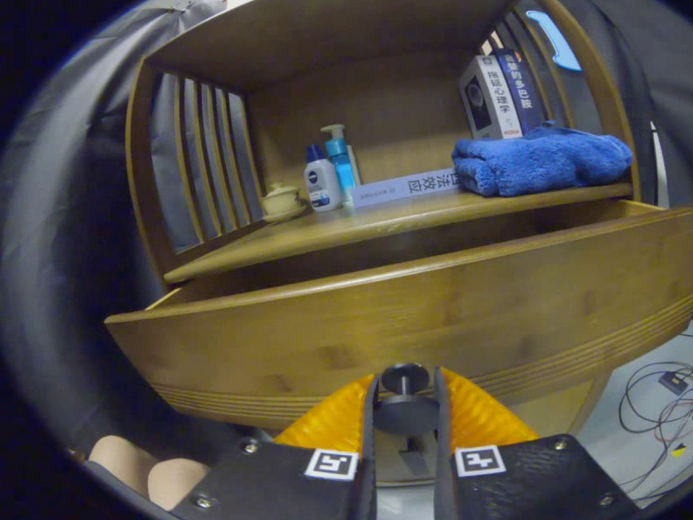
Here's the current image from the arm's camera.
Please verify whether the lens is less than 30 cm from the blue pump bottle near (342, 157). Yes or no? No
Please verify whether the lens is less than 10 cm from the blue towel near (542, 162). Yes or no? No
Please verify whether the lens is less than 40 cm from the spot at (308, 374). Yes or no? Yes
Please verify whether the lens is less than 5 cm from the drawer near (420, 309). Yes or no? No
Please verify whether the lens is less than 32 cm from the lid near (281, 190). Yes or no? No
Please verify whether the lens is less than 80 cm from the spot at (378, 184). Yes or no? Yes
